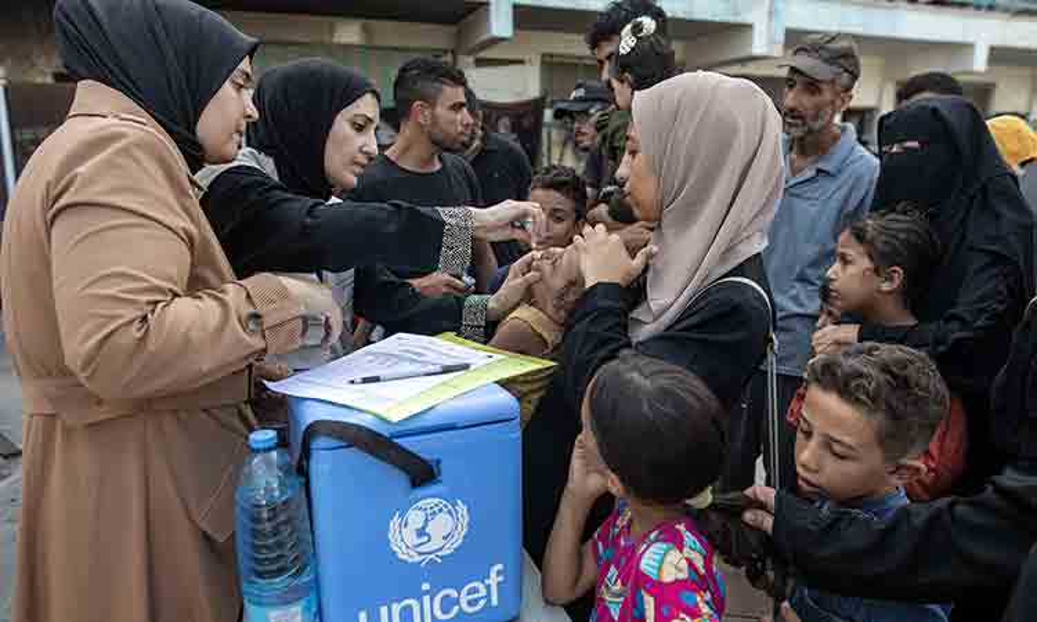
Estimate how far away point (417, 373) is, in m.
1.07
